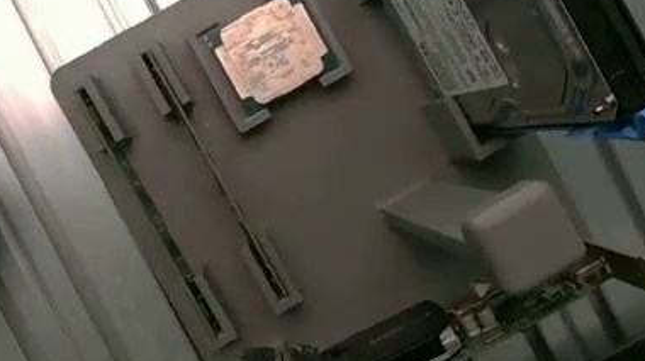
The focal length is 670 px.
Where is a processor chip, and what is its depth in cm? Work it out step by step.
Position in the image: (274, 48)
Edges: (228, 75), (315, 25)
Apparent size = sqrt((315 - 228)**2 + (75 - 25)**2) = 100 px
Actual size ~ 4.9 cm
Depth = focal length * actual size / apparent size = 670 * 4.9 / 100 = 32.8 cm
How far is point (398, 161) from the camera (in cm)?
34.3
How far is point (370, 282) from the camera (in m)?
0.341
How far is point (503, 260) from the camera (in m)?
0.209
